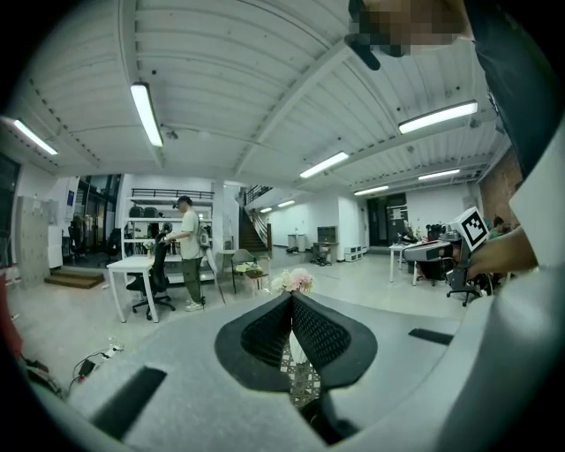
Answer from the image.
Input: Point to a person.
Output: (187, 252)
